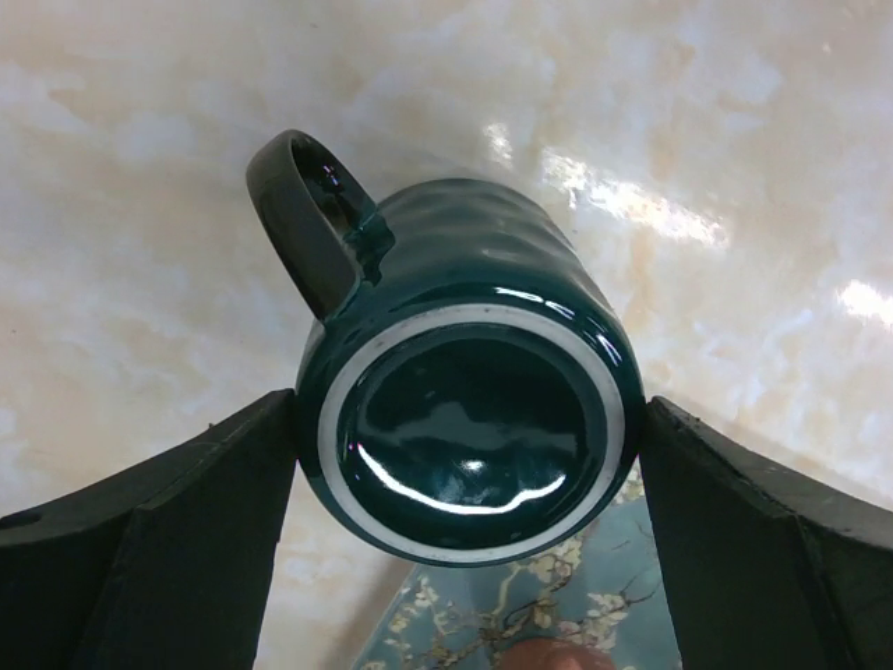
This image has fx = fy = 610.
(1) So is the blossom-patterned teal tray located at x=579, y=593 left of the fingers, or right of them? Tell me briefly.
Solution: Right for the blossom-patterned teal tray.
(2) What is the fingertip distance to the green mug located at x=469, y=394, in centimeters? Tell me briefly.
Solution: Around 2 cm to the green mug.
